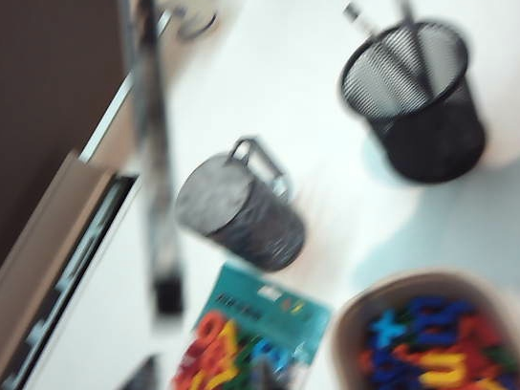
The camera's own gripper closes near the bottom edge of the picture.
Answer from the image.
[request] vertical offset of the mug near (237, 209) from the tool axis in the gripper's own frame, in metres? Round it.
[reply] 0.09 down
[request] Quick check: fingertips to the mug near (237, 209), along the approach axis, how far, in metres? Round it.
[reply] 0.22
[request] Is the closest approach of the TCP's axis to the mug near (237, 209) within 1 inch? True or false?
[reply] False.
